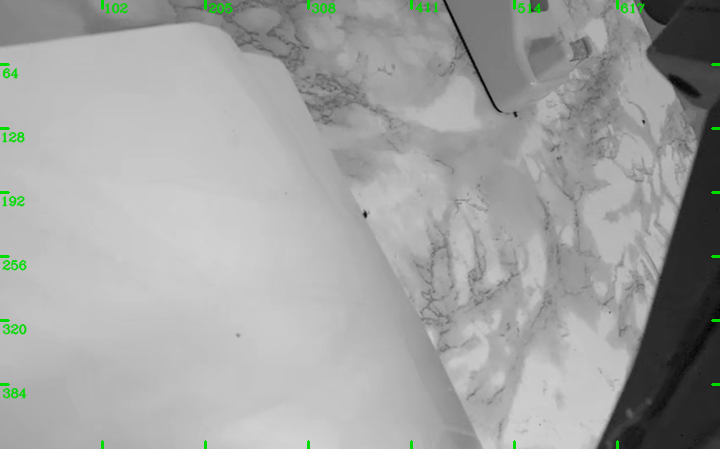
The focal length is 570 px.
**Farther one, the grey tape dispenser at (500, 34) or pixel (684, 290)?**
grey tape dispenser at (500, 34)

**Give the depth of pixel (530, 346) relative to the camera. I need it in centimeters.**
30.1

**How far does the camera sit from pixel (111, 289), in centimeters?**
9.6

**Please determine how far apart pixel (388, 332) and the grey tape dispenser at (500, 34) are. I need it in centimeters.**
25.0

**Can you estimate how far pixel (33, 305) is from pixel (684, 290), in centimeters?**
10.8

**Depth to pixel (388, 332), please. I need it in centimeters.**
12.7

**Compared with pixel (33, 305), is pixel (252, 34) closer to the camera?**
No

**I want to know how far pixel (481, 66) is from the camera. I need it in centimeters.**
34.7

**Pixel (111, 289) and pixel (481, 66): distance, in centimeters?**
29.0

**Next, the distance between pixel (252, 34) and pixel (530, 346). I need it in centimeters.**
19.5

